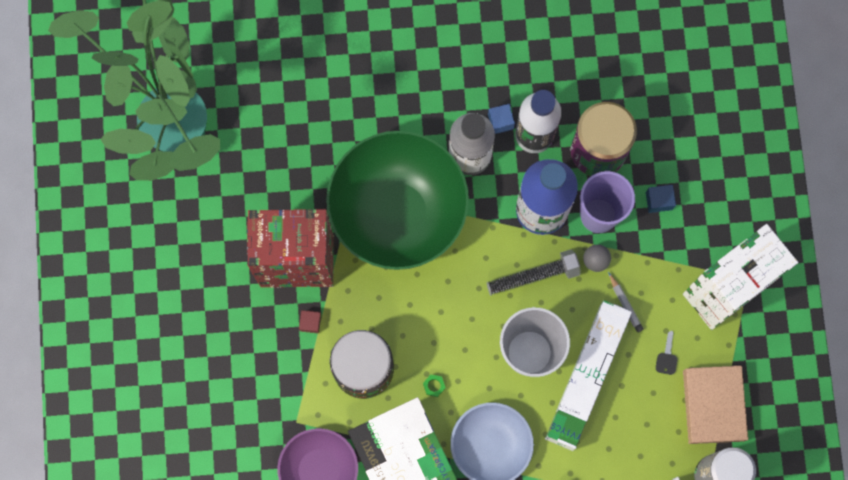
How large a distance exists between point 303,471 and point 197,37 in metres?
0.595

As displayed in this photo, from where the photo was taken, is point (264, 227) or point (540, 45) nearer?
point (264, 227)

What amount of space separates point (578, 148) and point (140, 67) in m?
0.594

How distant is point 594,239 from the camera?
213.5 centimetres

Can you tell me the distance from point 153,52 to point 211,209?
0.249 meters

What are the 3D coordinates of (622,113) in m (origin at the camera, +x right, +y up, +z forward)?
(0.249, 0.159, 2.054)

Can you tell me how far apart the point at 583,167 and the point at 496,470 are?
0.406 metres

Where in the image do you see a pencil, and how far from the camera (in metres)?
(626,304), 2.108 metres

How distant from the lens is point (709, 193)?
7.042 ft

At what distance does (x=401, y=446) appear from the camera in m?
2.023

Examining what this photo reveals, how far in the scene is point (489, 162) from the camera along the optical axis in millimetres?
2150

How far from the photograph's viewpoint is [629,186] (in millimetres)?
2039

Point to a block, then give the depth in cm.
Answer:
(660,198), 211.4 cm

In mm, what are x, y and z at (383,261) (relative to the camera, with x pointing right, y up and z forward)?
(-52, -28, 2093)

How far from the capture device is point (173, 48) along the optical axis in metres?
1.874

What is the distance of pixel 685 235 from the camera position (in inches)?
84.09

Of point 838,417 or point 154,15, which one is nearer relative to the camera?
point 154,15

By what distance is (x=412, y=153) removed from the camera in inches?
83.64

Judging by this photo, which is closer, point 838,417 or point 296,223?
point 296,223
